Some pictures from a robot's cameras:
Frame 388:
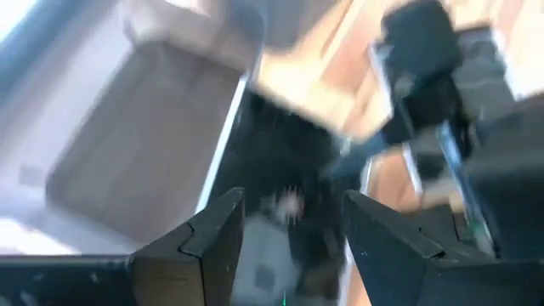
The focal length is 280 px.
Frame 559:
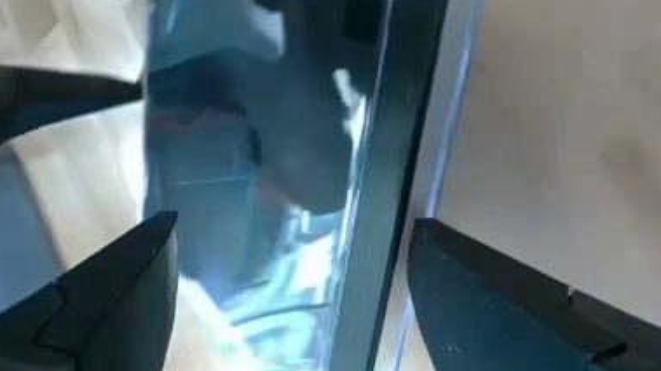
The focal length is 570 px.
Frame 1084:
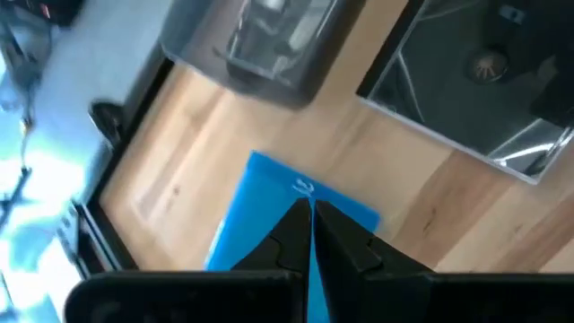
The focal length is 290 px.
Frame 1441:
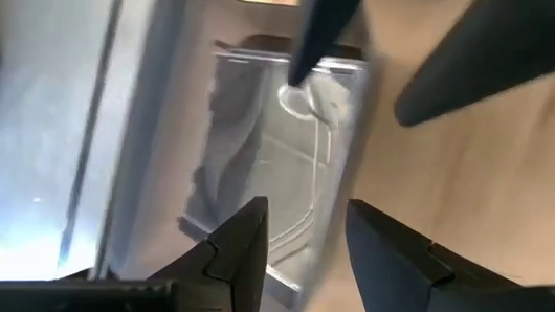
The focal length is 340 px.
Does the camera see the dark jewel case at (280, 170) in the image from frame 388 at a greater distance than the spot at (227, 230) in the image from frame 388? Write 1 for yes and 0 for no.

1

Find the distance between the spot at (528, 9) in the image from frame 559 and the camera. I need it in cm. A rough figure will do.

Roughly 15 cm.

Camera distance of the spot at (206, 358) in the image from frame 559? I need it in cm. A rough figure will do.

Around 27 cm.

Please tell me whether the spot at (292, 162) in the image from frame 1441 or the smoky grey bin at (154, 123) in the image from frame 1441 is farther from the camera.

It's the smoky grey bin at (154, 123) in the image from frame 1441.

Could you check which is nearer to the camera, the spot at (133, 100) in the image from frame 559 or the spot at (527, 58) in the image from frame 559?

Pretty sure it's the spot at (527, 58) in the image from frame 559.

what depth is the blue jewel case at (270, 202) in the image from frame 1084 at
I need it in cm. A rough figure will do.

I'd say 28 cm.

